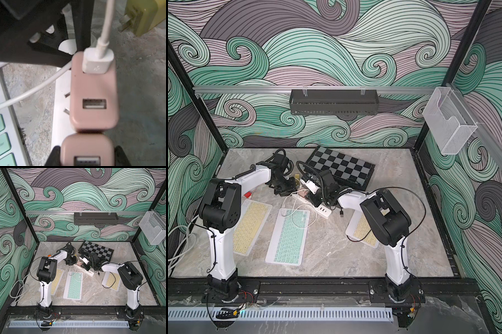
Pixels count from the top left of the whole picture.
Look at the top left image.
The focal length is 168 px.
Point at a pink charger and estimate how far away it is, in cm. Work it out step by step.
Pixel: (94, 102)
Edges: (70, 91), (116, 91)
Size in the image = 116 - 70 = 46 px
True size ≈ 2.4 cm
Depth = focal length × true size / size in the image = 168 × 2.4 / 46 = 8.8 cm
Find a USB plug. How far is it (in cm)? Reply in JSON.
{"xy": [97, 63], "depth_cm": 8.6}
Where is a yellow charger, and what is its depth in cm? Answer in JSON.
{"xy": [153, 3], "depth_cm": 14.5}
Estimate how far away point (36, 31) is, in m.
0.083
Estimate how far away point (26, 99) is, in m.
0.160
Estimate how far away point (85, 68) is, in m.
0.090
